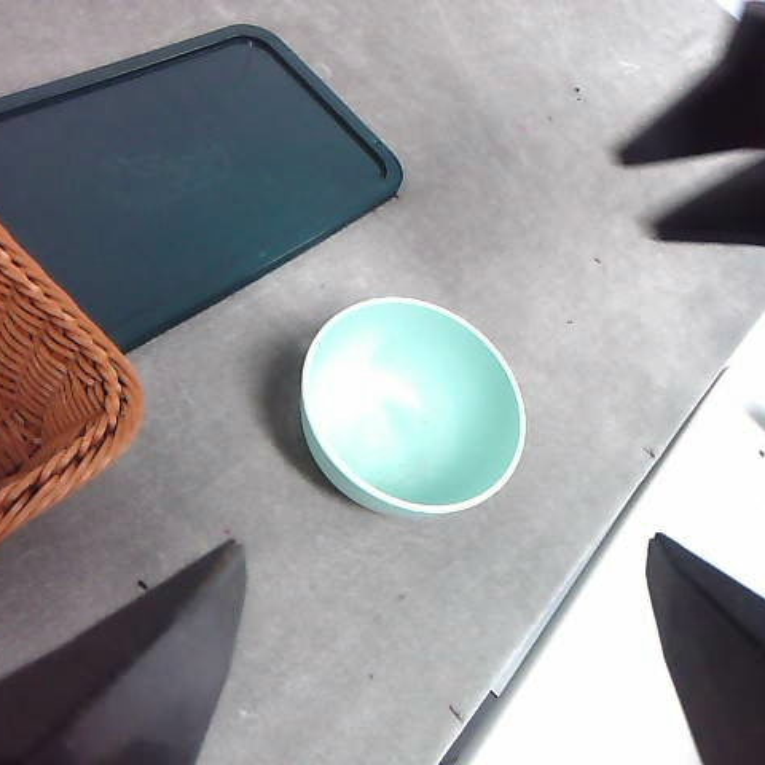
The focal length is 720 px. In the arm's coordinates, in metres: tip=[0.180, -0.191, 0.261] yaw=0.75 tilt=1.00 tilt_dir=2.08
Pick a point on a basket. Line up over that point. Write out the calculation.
Basket: at (15, 375)
Spot straight below the gripper: (254, 754)
Error right in the image ≈ -0.129 m
Error up in the image ≈ 0.140 m
Image right, in the arm's axes = (cos(yaw), sin(yaw)) = (cos(0.75), sin(0.75)) = (0.732, 0.682)
Image up, in the arm's axes = (-sin(yaw), cos(yaw)) = (-0.682, 0.732)
Move = error right × image right + error up × image up = -0.129 × (0.732, 0.682) + 0.140 × (-0.682, 0.732) = (-0.190, 0.015) m
Goal = tip + move = (0.180, -0.191) + (-0.190, 0.015) = (-0.010, -0.176) m
Distance to move = √((-0.190)² + 0.015²) = 0.191 m
Lined up to begin with (within 0.02 m)? 0.191 ≥ 0.02, so no
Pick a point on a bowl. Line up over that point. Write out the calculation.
Bowl: at (413, 407)
Spot straight below the gripper: (254, 754)
Error right in the image ≈ 0.064 m
Error up in the image ≈ 0.186 m
Image right, in the arm's axes = (cos(yaw), sin(yaw)) = (cos(0.75), sin(0.75)) = (0.732, 0.682)
Image up, in the arm's axes = (-sin(yaw), cos(yaw)) = (-0.682, 0.732)
Move = error right × image right + error up × image up = 0.064 × (0.732, 0.682) + 0.186 × (-0.682, 0.732) = (-0.080, 0.180) m
Goal = tip + move = (0.180, -0.191) + (-0.080, 0.180) = (0.100, -0.011) m
Distance to move = √((-0.080)² + 0.180²) = 0.197 m
Lined up to begin with (within 0.02 m)? 0.197 ≥ 0.02, so no
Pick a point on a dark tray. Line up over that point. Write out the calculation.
Dark tray: at (152, 177)
Spot straight below the gripper: (254, 754)
Error right in the image ≈ -0.104 m
Error up in the image ≈ 0.293 m
Image right, in the arm's axes = (cos(yaw), sin(yaw)) = (cos(0.75), sin(0.75)) = (0.732, 0.682)
Image up, in the arm's axes = (-sin(yaw), cos(yaw)) = (-0.682, 0.732)
Move = error right × image right + error up × image up = -0.104 × (0.732, 0.682) + 0.293 × (-0.682, 0.732) = (-0.276, 0.144) m
Goal = tip + move = (0.180, -0.191) + (-0.276, 0.144) = (-0.096, -0.047) m
Distance to move = √((-0.276)² + 0.144²) = 0.311 m
Lined up to begin with (within 0.02 m)? 0.311 ≥ 0.02, so no
